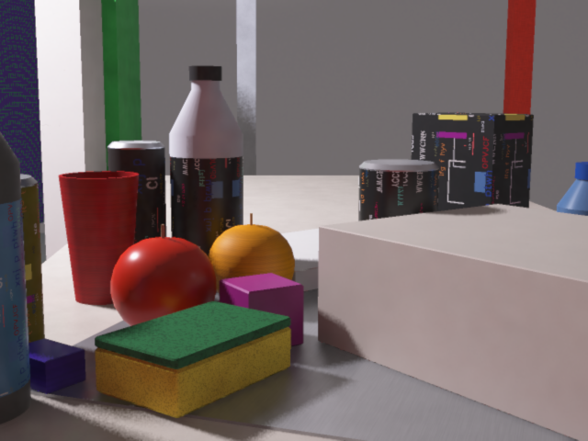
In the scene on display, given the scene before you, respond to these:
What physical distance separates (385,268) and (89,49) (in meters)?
1.333

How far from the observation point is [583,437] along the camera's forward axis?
0.407m

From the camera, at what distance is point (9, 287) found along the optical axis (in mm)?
426

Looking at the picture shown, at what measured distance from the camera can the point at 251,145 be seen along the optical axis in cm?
223.4

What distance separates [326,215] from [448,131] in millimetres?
466

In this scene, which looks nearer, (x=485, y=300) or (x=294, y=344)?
(x=485, y=300)

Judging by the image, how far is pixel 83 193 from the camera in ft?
2.150

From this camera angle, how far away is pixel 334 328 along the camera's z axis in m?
0.559

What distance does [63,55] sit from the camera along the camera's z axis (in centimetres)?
159.6

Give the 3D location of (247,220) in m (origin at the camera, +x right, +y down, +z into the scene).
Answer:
(-0.067, 0.001, 1.141)

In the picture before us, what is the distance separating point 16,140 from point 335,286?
16.284 ft

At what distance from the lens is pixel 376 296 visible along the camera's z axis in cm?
52.2

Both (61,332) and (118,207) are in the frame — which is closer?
(61,332)

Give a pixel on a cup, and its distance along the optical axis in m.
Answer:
[97,228], 0.662 m

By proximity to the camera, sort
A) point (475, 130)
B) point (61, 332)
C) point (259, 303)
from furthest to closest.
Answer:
1. point (475, 130)
2. point (61, 332)
3. point (259, 303)

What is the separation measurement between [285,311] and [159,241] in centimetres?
10.6

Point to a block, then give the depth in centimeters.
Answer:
(55, 366), 47.4 centimeters

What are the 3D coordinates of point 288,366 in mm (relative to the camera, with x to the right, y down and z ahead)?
(-4, 95, 515)

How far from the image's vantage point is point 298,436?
41.8 cm
